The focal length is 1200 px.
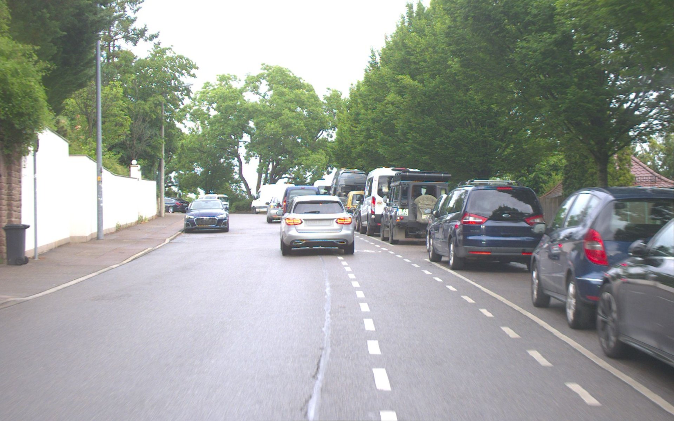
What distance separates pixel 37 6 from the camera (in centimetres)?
3407

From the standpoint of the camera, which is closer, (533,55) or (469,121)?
(533,55)

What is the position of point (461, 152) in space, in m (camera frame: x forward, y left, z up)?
(37.20, -3.92, 1.66)

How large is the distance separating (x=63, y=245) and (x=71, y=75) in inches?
319

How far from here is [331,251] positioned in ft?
98.1

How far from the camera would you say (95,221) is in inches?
1588

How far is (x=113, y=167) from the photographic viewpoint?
41.2m

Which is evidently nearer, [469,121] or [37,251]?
[37,251]

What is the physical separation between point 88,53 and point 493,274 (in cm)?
2084

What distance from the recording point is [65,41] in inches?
1535

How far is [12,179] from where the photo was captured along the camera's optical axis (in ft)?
92.0

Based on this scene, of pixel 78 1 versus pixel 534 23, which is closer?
pixel 534 23

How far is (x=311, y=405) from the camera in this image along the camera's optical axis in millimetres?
8541

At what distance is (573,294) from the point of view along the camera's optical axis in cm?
1397

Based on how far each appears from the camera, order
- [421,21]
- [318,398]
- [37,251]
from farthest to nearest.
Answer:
[421,21]
[37,251]
[318,398]

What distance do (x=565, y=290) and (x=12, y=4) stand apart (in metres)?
20.4

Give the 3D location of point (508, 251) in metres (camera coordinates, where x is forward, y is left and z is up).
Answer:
(22.99, -3.31, -0.86)

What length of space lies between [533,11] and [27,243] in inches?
492

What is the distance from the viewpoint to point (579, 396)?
901 cm

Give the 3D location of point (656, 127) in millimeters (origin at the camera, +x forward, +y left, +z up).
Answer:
(23975, -6411, 1552)

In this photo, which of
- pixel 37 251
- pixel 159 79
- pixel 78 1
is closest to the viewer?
pixel 37 251

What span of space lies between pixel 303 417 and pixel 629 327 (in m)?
4.00

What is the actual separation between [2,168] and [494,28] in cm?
1185
